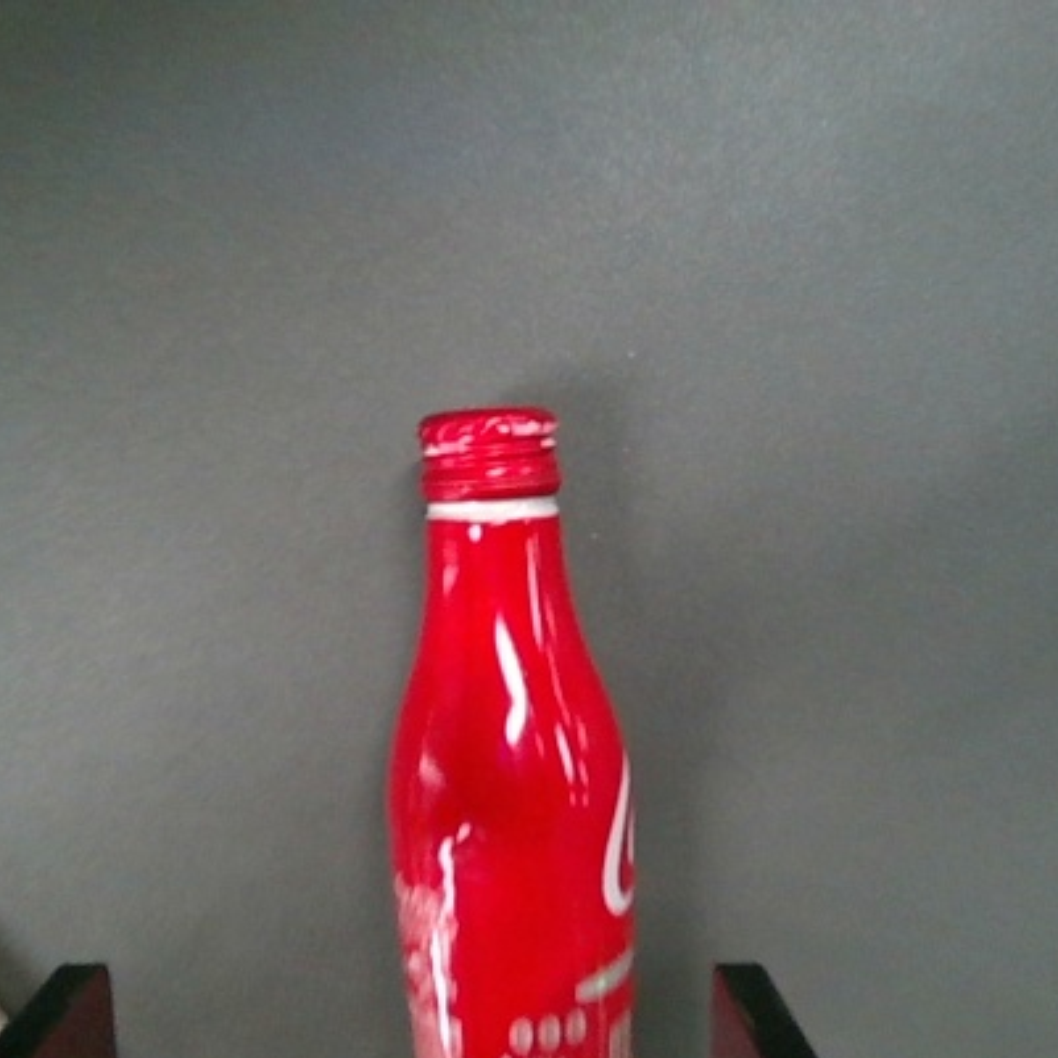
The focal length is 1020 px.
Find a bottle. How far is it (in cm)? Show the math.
Pixel: (510, 766)
Edge pixels: (392, 841), (632, 834)
Size in pixels = √((632 - 392)² + (841 - 834)²) = 240 px
Real size ≈ 4.8 cm
Depth = focal length · real size / size in pixels = 1020 · 4.8 / 240 = 20.4 cm
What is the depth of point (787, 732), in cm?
23.9
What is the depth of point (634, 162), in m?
0.219
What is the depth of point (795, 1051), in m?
0.113
